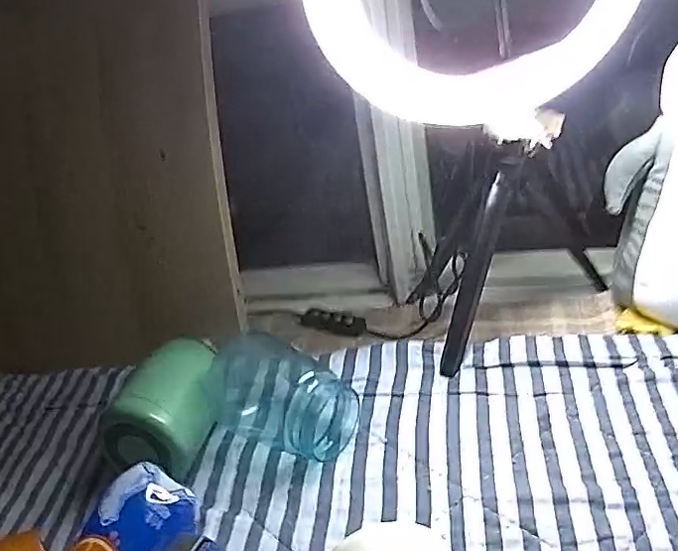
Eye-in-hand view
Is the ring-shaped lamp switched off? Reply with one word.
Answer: No
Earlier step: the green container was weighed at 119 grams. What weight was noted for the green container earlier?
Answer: 119 grams
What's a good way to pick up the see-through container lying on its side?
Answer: Grip gently around its body.
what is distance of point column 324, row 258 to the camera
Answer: ~69.1 cm.
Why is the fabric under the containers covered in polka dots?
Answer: The fabric actually has stripes, not polka dots.
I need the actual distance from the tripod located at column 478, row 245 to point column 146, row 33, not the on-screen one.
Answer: ~35.1 cm.
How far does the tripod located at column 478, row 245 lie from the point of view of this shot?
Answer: ~49.1 cm.
